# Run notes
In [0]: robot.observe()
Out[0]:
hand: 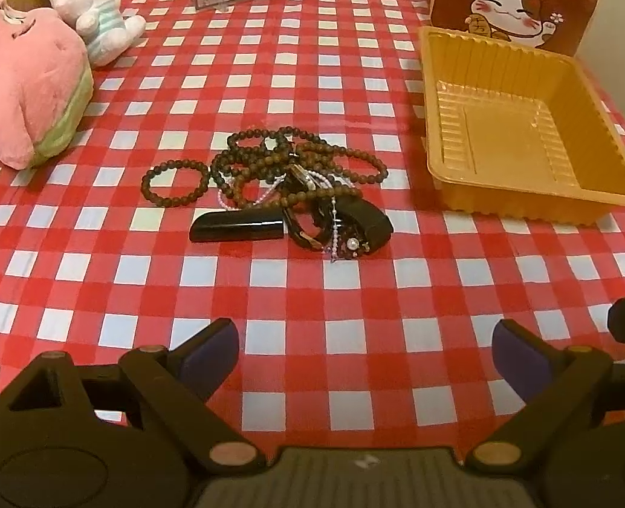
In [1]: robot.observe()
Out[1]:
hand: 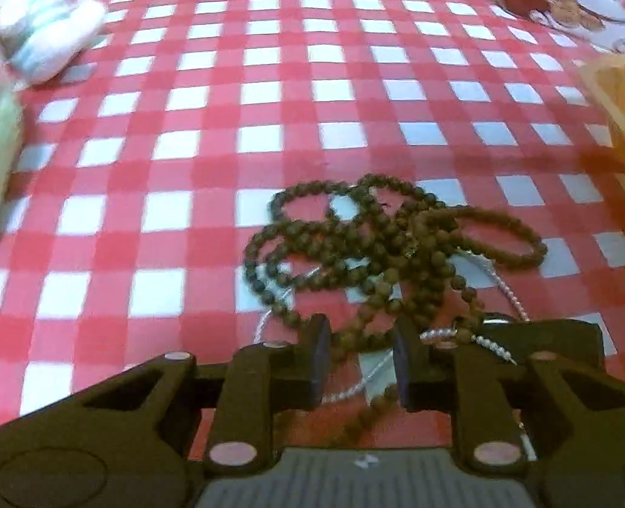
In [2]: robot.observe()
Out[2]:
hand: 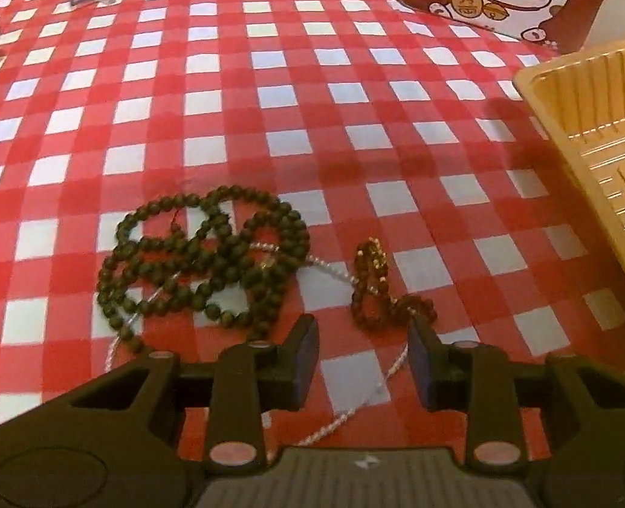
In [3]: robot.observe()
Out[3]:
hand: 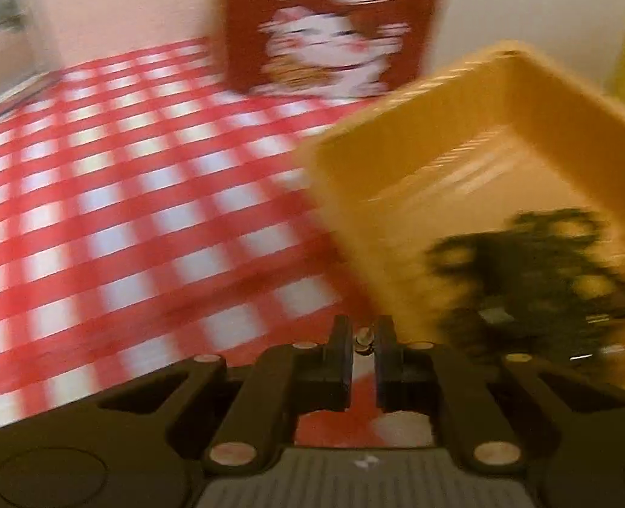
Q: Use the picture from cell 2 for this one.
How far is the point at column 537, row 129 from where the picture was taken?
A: From the lens, the point at column 537, row 129 is about 32.3cm away.
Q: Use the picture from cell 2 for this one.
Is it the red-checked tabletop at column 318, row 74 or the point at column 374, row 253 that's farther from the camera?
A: As for the red-checked tabletop at column 318, row 74 and the point at column 374, row 253, the farther away is the red-checked tabletop at column 318, row 74.
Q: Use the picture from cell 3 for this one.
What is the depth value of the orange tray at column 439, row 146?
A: The orange tray at column 439, row 146 appears at a camera distance of 34.3cm.
